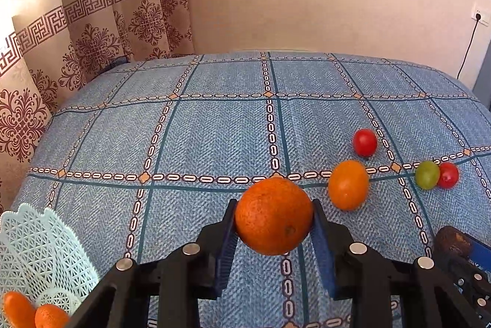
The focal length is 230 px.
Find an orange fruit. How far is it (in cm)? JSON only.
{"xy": [274, 213], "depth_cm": 9.5}
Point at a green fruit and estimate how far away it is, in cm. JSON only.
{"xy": [426, 172], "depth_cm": 18.6}
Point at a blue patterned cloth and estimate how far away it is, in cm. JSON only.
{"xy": [146, 156], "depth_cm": 20.9}
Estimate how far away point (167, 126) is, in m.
0.237
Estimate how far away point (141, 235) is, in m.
0.154
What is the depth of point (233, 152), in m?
0.221
